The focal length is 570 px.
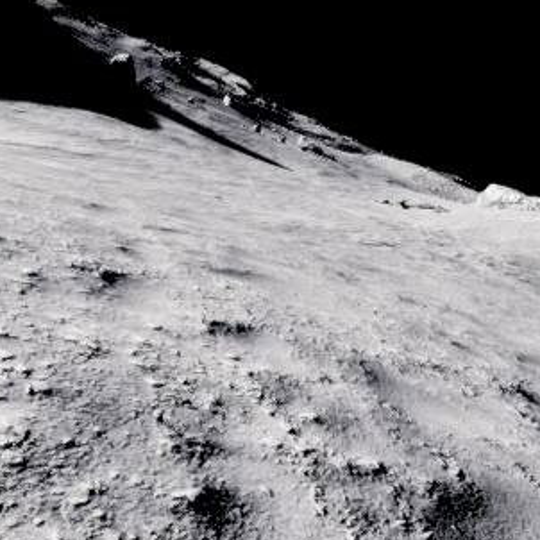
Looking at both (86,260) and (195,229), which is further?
(195,229)

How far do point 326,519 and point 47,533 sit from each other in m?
1.15

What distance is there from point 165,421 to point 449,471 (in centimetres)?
168

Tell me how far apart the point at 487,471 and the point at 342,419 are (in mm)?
870

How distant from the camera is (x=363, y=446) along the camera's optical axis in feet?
10.3

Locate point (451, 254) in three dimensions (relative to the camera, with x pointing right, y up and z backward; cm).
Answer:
(691, 55, -2467)

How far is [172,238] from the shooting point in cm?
759

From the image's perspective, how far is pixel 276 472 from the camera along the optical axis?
2.44 meters

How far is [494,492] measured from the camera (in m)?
3.25

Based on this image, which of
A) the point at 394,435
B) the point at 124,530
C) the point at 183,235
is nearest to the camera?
the point at 124,530

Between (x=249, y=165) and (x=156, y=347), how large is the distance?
52.3 metres

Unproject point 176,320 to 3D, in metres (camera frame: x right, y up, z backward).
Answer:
(-0.67, -0.36, -3.95)

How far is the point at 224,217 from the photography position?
1331cm

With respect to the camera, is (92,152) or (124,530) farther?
(92,152)

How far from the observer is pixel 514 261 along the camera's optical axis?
29787mm

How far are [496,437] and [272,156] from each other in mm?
63930

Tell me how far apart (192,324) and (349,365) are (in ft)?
4.32

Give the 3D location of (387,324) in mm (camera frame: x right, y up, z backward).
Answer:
(1269, -635, -6920)

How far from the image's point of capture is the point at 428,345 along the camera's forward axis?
259 inches

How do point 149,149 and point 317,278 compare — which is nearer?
point 317,278

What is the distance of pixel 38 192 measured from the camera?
734 cm

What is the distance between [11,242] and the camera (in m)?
4.25

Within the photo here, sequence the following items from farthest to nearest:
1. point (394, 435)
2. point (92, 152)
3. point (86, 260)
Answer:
point (92, 152) → point (86, 260) → point (394, 435)
